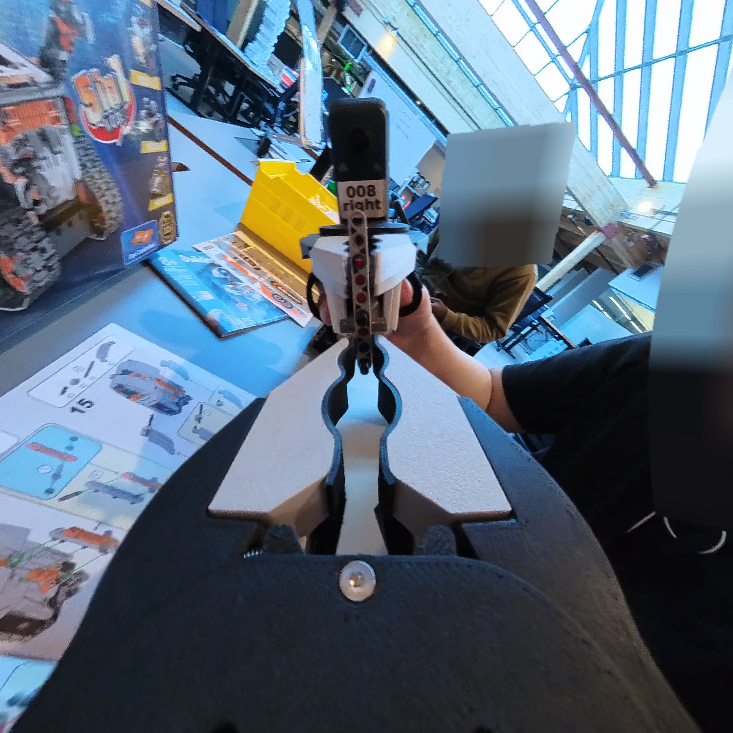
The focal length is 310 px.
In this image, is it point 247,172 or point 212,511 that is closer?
point 212,511

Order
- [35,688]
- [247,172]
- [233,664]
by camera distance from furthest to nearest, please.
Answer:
[247,172] → [35,688] → [233,664]

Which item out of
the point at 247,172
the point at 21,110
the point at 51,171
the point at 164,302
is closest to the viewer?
the point at 21,110

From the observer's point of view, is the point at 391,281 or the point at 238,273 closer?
the point at 391,281

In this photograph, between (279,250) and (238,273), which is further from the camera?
(279,250)

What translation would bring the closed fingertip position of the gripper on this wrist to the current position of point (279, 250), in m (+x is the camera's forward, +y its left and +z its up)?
(0.387, 0.152, 0.190)

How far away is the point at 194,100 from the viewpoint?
3329mm

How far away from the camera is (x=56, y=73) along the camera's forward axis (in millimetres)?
165

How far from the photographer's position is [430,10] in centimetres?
442.7

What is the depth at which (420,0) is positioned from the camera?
14.090 ft

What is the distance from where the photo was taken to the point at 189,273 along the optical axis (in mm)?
336

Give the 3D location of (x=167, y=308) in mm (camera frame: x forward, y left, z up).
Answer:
(289, 187, 55)

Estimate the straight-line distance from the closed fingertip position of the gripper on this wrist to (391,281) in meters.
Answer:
0.031

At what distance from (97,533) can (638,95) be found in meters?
7.976

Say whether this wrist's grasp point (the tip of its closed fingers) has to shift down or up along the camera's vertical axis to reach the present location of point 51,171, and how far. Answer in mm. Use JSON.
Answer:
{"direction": "up", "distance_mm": 95}

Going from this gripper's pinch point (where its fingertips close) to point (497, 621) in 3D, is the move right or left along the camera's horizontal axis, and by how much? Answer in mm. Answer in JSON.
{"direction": "right", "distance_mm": 20}

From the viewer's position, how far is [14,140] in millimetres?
150

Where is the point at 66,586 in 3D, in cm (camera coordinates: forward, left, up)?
(13.2, 12.9, -9.5)

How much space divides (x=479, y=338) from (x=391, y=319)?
1070 millimetres

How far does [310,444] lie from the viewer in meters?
0.080

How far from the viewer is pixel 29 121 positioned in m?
0.155

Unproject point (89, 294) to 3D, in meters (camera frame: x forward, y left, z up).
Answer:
(0.245, 0.221, 0.057)

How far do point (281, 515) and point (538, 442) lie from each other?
560mm

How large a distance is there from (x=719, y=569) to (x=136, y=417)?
0.439 m

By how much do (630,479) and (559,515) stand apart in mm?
340

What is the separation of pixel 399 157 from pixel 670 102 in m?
4.791

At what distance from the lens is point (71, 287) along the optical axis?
0.666ft
